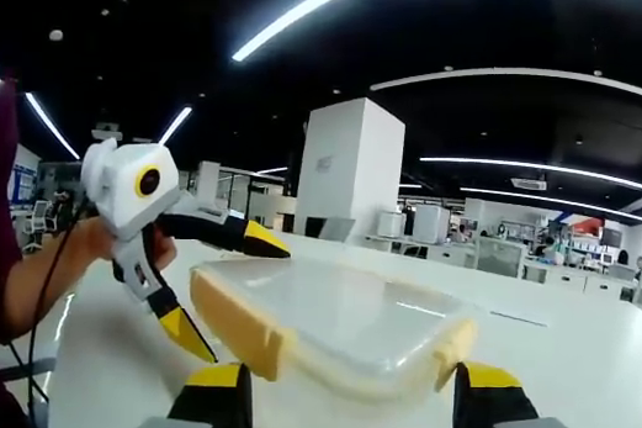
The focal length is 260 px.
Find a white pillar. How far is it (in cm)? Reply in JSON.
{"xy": [350, 175], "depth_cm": 328.0}
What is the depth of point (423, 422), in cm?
15.5
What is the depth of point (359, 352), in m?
0.095
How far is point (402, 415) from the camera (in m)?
0.163
